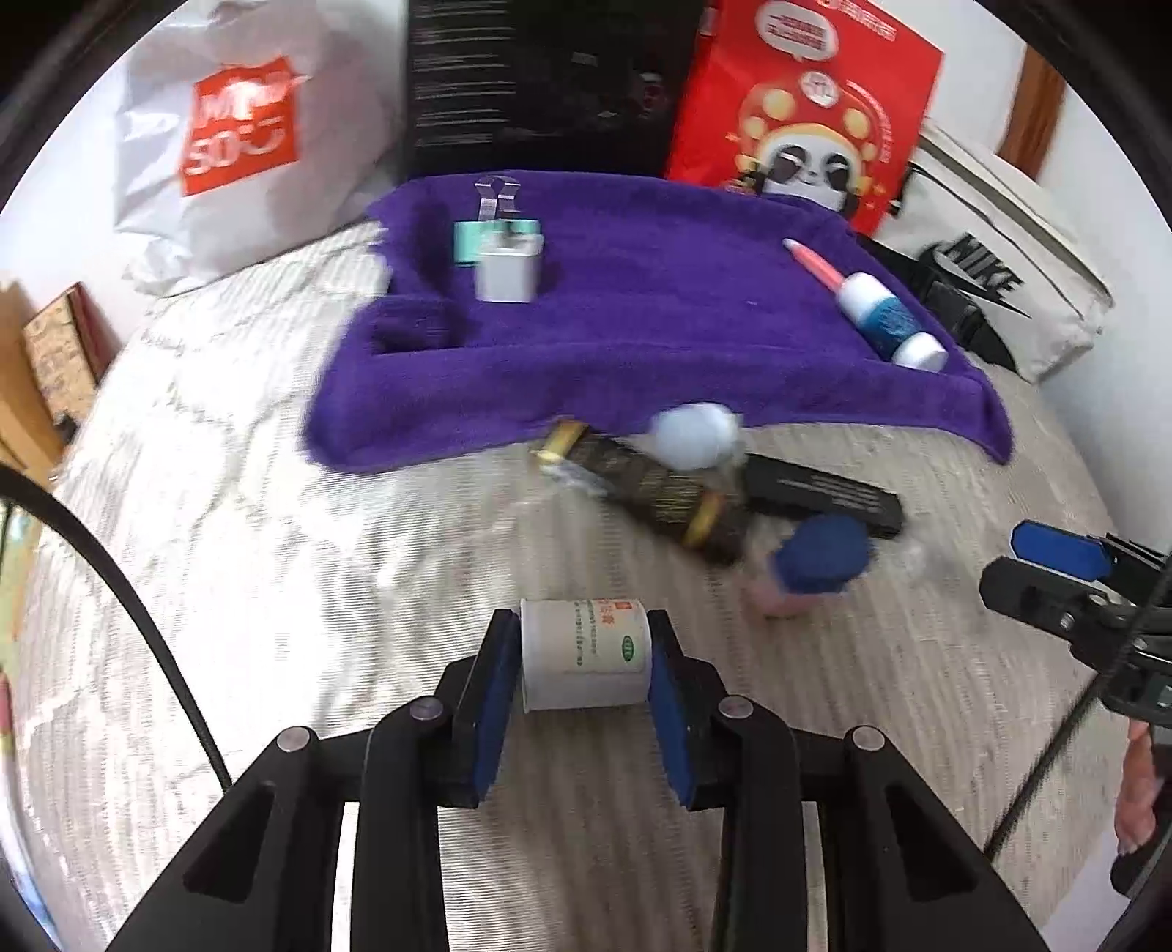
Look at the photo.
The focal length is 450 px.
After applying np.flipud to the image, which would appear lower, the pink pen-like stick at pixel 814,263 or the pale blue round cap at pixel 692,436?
the pink pen-like stick
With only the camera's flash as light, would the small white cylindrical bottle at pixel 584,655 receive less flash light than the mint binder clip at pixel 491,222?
no
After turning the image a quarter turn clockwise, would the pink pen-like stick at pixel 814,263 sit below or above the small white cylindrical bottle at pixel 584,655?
below
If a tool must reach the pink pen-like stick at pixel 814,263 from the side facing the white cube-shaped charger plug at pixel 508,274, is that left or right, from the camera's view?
left
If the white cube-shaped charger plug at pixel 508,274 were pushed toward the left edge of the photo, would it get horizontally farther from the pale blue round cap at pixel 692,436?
yes
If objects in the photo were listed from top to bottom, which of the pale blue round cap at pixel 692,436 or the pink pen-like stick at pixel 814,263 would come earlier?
the pink pen-like stick
